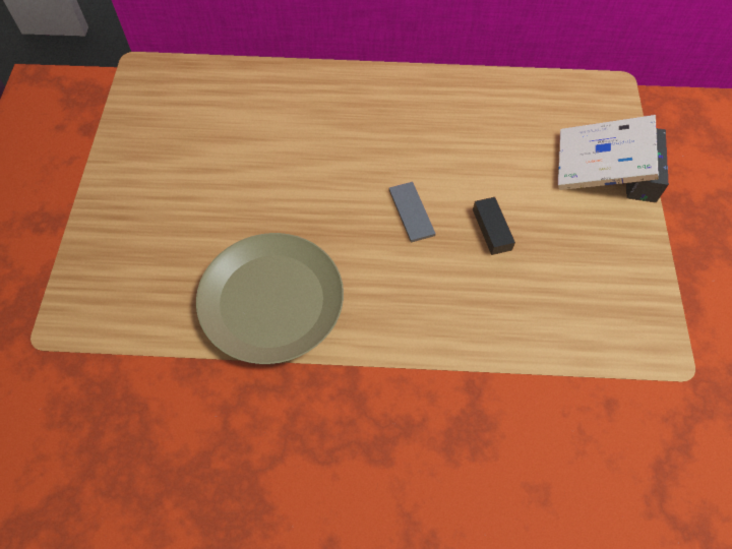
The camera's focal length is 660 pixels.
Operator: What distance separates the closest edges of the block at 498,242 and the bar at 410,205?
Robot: Approx. 4.7 centimeters
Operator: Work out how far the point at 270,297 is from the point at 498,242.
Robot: Approx. 22.7 centimeters
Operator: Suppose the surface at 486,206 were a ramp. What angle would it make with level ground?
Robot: Approx. 0 deg
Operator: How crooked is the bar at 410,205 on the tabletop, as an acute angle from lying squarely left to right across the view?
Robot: Approx. 72 deg
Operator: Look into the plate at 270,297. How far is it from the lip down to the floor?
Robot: Approx. 1.0 centimeters
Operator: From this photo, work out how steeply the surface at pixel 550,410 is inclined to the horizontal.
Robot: Approx. 0 deg
